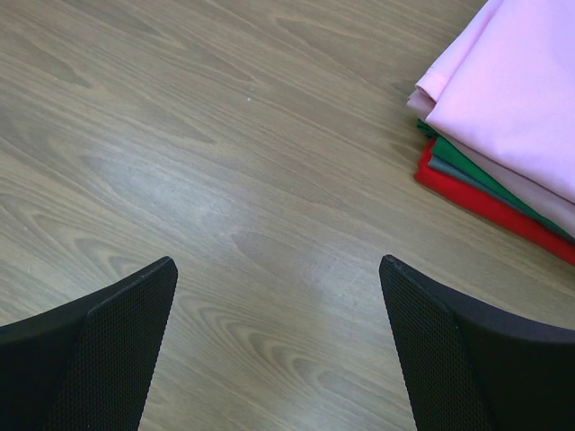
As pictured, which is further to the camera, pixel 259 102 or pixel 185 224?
pixel 259 102

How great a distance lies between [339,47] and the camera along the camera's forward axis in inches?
13.69

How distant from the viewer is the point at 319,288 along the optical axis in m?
0.300

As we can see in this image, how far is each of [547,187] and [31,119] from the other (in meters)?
0.436

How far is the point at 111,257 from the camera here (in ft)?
0.996

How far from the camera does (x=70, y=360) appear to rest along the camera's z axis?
78mm

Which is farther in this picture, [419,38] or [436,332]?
[419,38]

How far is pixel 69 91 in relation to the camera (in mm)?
335

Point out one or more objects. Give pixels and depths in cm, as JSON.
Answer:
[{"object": "light pink t-shirt", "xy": [517, 80], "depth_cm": 24.1}]

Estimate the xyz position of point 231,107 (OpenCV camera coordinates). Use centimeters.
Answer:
(-5.6, -10.4, 33.3)

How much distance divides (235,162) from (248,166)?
0.012m

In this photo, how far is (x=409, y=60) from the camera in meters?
0.346

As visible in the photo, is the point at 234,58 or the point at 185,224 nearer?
the point at 185,224

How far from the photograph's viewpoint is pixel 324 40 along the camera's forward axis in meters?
0.349

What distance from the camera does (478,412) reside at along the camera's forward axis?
72 millimetres

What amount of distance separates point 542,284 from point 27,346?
1.181ft

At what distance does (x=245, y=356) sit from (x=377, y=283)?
126mm

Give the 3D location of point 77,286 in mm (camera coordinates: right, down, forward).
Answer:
(-181, 59, 298)
